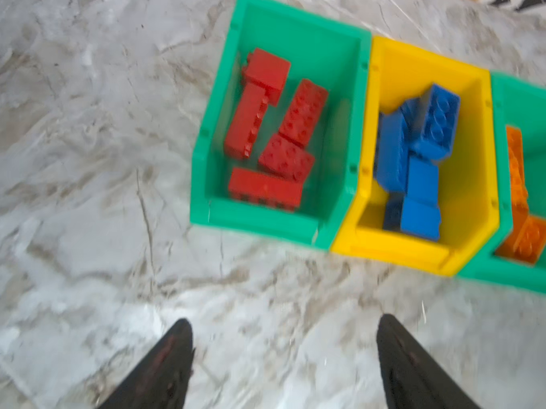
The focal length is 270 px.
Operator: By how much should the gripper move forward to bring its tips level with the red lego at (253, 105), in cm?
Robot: About 19.1 cm
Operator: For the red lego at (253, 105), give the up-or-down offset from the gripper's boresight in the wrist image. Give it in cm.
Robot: Up by 3.1 cm
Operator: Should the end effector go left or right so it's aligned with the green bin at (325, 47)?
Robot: Right
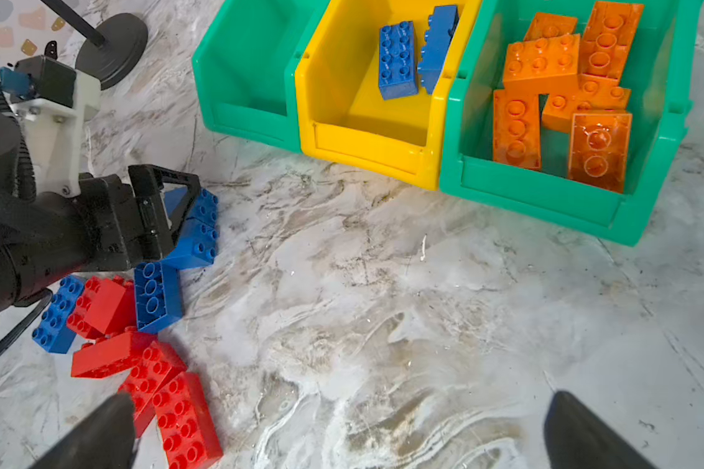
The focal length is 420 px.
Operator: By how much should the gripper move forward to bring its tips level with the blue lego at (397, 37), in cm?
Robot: About 33.1 cm
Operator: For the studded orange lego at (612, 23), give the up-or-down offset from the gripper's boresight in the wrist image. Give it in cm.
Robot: Up by 4.6 cm
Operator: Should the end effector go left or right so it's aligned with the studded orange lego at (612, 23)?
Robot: Right
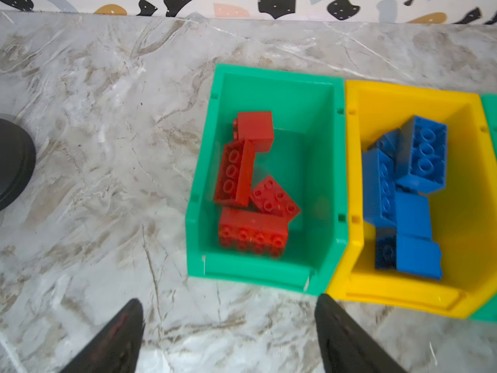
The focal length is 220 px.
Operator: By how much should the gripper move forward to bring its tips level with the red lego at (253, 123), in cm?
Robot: About 18.1 cm
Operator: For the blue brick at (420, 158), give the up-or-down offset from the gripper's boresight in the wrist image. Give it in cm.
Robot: Up by 1.2 cm
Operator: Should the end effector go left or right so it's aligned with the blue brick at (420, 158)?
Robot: Right
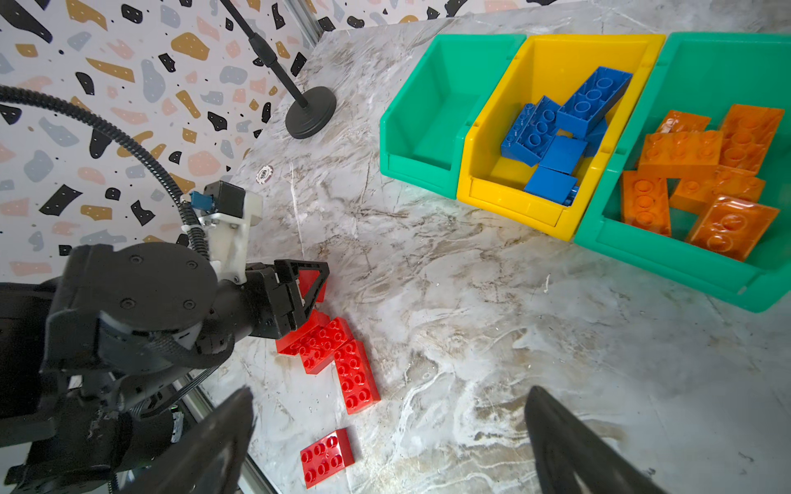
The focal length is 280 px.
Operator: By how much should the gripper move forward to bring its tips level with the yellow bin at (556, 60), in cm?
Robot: About 29.1 cm
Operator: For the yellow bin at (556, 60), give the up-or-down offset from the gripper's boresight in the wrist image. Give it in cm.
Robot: Up by 12.2 cm
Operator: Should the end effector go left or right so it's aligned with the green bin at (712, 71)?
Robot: Right
